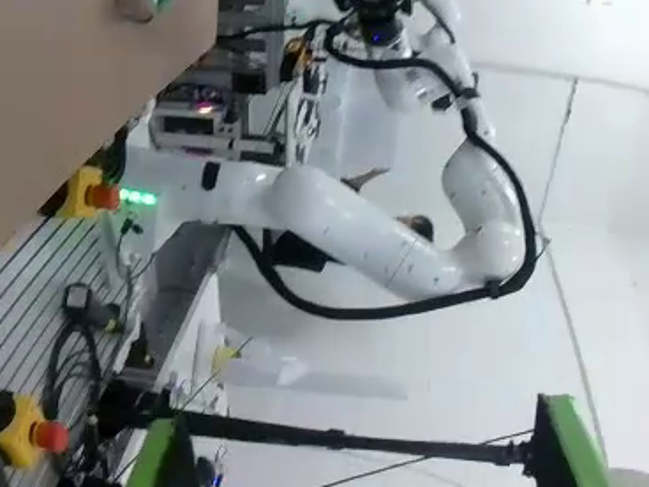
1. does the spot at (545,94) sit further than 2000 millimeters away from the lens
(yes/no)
yes
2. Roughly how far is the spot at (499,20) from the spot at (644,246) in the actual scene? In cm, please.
213.7 centimeters
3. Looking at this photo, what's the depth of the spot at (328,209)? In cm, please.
101.5 centimeters
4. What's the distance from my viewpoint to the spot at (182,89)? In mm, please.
2944 millimeters
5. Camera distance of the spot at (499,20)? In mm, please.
4205 millimeters
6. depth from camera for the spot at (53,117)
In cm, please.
59.4 centimeters
